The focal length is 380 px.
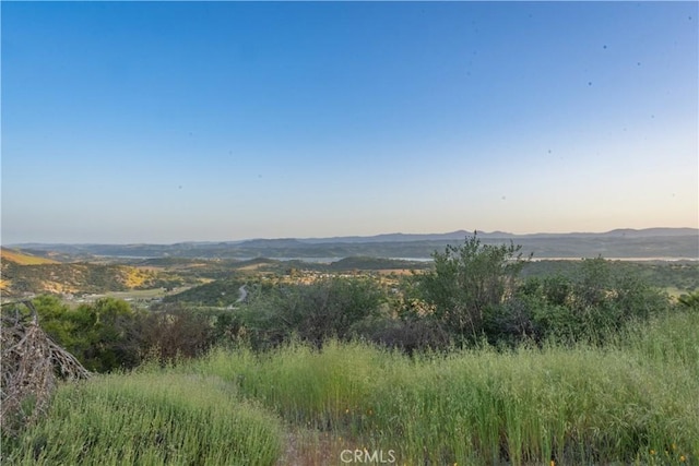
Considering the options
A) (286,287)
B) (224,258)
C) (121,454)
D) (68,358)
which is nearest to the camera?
(121,454)

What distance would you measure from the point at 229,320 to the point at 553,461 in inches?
300

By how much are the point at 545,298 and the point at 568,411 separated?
473 centimetres

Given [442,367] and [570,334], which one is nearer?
[442,367]

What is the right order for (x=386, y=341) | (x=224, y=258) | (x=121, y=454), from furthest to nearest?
(x=224, y=258) → (x=386, y=341) → (x=121, y=454)

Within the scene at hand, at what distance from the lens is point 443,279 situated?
26.7ft

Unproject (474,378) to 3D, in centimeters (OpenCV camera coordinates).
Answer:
(123, 143, 378)

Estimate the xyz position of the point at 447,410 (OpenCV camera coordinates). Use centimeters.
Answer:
(87, 159, 343)

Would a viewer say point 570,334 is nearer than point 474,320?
Yes

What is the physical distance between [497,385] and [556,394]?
0.61 meters

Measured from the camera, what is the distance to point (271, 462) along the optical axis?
313 cm

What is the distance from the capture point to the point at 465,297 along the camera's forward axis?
7875 millimetres

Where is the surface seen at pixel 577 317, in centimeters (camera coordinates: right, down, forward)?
(407, 150, 684)

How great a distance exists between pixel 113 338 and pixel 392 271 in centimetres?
757

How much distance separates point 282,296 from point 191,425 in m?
6.11

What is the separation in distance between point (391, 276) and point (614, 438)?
25.9ft

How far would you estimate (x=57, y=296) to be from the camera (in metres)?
8.28

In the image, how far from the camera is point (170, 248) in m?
41.8

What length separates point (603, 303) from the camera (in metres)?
7.16

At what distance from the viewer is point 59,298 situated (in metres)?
8.23

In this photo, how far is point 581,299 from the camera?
729cm

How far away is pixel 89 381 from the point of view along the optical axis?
401 cm

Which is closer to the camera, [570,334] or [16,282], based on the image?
[570,334]
